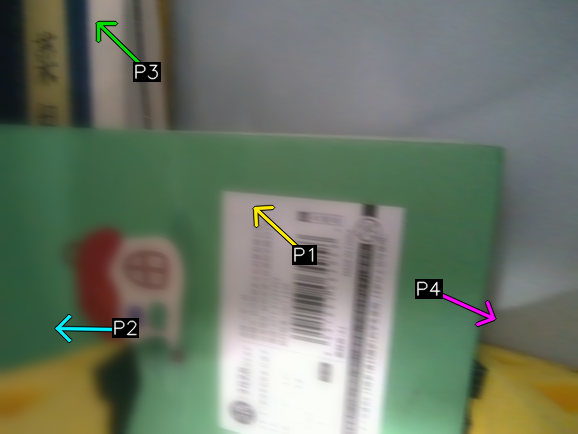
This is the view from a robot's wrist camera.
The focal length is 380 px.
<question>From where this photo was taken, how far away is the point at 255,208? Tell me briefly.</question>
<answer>About 8 centimetres.</answer>
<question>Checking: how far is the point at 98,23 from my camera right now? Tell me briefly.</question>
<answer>Somewhere near 11 centimetres.</answer>
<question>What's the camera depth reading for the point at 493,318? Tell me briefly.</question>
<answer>Looks like 9 centimetres.</answer>
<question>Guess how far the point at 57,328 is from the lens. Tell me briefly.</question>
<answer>Estimated at 11 centimetres.</answer>
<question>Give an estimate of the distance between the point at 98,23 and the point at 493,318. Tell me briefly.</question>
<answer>About 13 centimetres.</answer>
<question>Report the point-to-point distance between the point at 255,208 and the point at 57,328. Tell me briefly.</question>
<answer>Somewhere around 7 centimetres.</answer>
